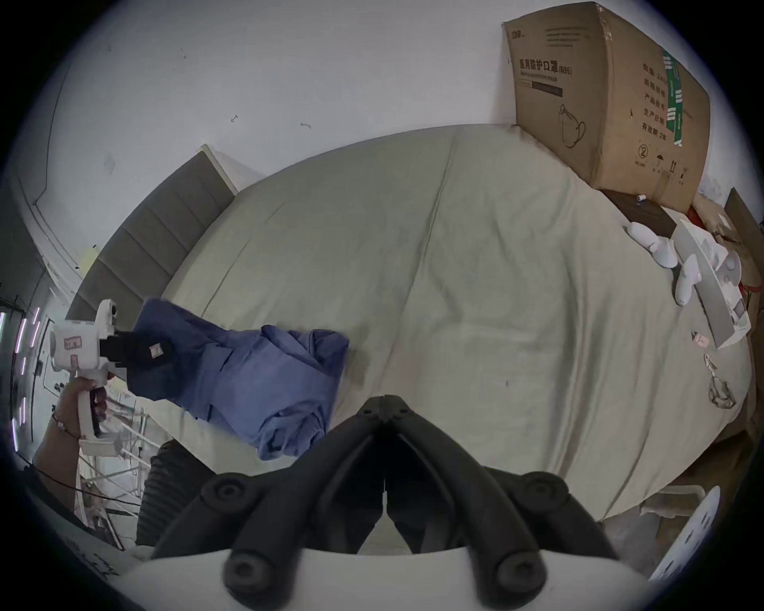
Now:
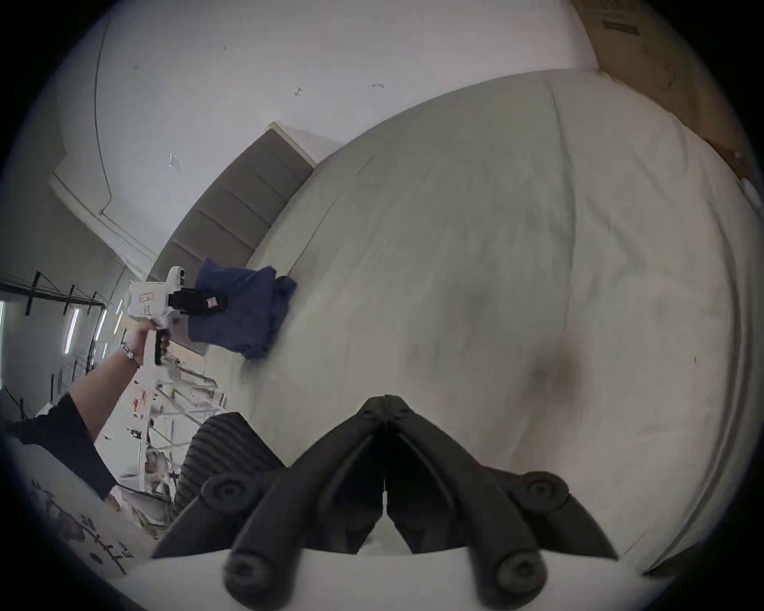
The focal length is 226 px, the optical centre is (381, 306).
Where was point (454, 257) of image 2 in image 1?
[324, 310]
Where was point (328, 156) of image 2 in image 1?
[249, 187]
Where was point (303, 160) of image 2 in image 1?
[225, 187]
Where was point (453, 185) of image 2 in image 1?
[336, 247]
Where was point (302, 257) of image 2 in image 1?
[216, 295]
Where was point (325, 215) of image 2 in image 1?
[237, 255]
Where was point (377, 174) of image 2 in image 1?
[284, 223]
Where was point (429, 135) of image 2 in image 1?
[333, 188]
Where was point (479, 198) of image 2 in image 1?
[350, 262]
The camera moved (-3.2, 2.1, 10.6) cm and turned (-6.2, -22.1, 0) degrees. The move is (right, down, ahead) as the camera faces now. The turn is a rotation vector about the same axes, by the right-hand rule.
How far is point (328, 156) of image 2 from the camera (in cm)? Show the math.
In image 1: (249, 187)
Lens distortion: too large to triangulate
Depth by eye ≈ 103.4 cm
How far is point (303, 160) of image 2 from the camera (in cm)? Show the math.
In image 1: (225, 187)
Lens distortion: too large to triangulate
Depth by eye ≈ 105.1 cm
